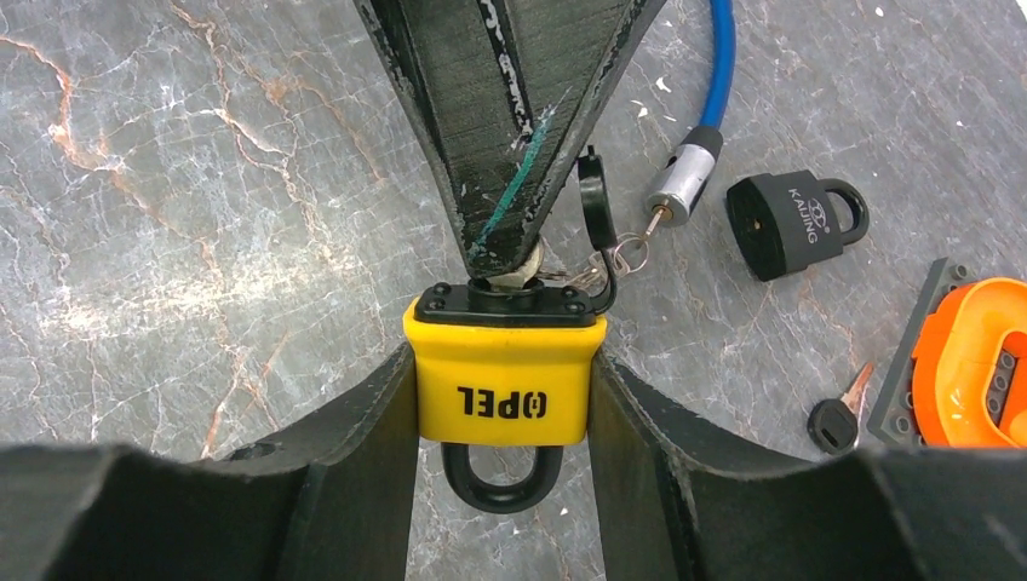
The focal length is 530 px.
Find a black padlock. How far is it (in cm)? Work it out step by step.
Position in the image: (782, 217)
Edges: (784, 174), (814, 263)
Size in pixels = sqrt((814 - 784)^2 + (263 - 174)^2) = 94 px
True size ≈ 5.1 cm
Distance from the camera = focal length * true size / size in pixels = 530 * 5.1 / 94 = 28.8 cm
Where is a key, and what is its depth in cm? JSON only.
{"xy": [832, 426], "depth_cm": 27.7}
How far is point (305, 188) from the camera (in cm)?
24.7
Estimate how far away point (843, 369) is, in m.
0.294
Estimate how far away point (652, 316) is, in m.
0.274
